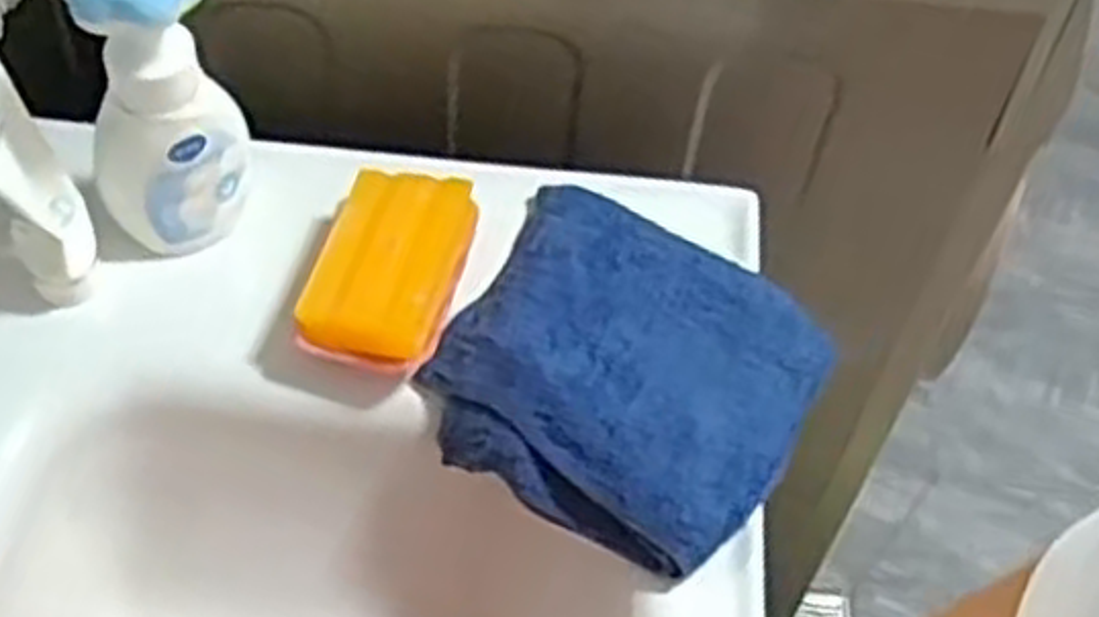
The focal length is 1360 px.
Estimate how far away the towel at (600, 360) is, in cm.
73.2
